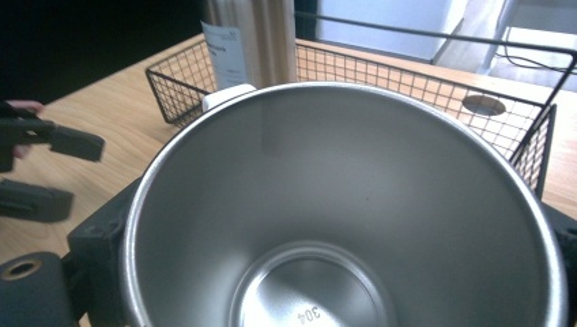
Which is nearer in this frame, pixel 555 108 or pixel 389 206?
pixel 389 206

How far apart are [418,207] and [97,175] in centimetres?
34.9

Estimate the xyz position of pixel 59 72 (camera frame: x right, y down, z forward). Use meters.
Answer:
(-0.722, -0.284, 0.925)

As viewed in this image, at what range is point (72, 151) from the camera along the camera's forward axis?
0.269 meters

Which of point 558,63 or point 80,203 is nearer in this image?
point 80,203

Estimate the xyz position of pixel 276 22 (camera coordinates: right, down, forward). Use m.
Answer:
(-0.010, -0.122, 0.257)

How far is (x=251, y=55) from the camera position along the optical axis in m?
0.262

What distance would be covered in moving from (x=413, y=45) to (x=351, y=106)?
6.459 ft

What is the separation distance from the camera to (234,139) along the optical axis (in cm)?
9.1

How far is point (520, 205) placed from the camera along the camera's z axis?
68 mm

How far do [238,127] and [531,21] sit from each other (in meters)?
2.010

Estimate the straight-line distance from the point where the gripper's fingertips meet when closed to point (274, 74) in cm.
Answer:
19.4

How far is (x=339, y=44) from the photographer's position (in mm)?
2026

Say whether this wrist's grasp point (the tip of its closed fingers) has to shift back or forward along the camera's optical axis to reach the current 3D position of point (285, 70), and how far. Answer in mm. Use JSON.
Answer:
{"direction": "forward", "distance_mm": 177}

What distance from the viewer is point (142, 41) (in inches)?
43.86

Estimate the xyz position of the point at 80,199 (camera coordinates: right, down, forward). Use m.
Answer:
(-0.214, 0.038, 0.304)

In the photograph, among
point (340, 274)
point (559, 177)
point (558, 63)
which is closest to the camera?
point (340, 274)

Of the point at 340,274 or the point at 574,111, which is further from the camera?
the point at 574,111

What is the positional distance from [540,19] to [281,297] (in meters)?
2.011

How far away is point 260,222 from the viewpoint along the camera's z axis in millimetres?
113

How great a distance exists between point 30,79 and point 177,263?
1113 mm

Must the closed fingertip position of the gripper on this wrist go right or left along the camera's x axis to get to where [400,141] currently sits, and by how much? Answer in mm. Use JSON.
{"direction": "right", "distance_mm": 26}

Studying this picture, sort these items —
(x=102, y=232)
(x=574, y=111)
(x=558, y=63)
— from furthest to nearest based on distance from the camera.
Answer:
1. (x=558, y=63)
2. (x=574, y=111)
3. (x=102, y=232)

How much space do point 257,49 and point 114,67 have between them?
1.031 metres

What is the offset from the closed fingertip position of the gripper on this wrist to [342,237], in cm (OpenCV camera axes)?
(1.3, 2.3, 0.7)

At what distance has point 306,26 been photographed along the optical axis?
2.067 m

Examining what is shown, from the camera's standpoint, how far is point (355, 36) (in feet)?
6.333
